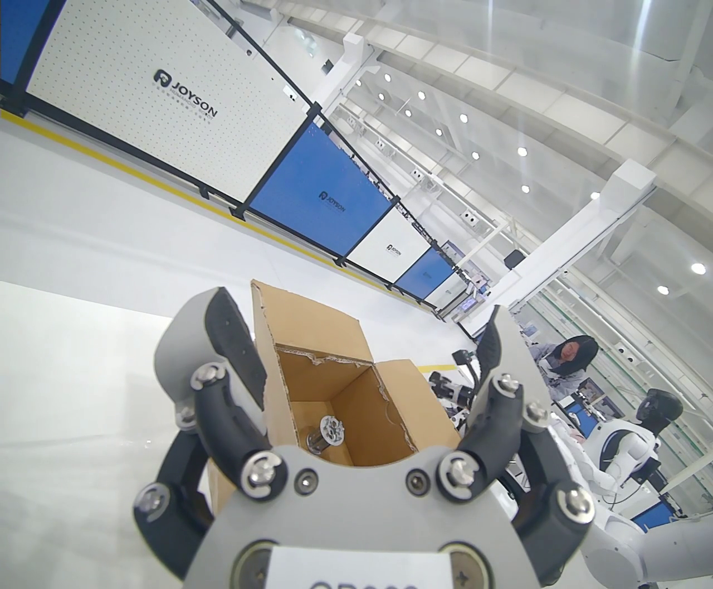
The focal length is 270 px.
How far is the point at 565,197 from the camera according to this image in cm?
702.5

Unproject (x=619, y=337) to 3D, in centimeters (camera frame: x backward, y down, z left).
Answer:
(-738.1, 124.9, -756.2)

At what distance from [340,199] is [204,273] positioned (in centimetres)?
171.8

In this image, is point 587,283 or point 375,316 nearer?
point 375,316

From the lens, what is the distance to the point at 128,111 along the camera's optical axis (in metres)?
1.53

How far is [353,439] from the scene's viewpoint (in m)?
0.58

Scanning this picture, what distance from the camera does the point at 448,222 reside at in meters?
8.28

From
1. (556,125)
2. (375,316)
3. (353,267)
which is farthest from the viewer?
(556,125)

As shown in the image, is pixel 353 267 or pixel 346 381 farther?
pixel 353 267

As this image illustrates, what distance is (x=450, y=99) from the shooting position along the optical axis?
24.780ft

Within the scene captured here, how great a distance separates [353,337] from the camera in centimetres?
61.1

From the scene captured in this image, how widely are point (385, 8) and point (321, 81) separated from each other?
2.93 m

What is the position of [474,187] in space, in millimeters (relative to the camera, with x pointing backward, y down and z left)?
(-8455, -3463, -3588)

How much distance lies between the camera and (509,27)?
220.69 inches

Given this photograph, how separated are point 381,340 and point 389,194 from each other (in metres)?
1.70

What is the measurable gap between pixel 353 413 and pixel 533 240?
29.485 feet

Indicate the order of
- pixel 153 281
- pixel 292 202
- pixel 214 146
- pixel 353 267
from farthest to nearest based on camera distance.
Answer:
pixel 353 267 > pixel 292 202 > pixel 214 146 > pixel 153 281

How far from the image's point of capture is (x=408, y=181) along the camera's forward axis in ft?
25.73

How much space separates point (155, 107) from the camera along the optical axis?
158.8 cm

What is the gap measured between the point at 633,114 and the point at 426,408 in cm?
824.3

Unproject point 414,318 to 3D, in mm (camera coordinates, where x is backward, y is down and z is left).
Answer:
(-4497, 384, -885)

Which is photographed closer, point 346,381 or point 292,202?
point 346,381

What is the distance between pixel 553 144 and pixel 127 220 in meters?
9.06
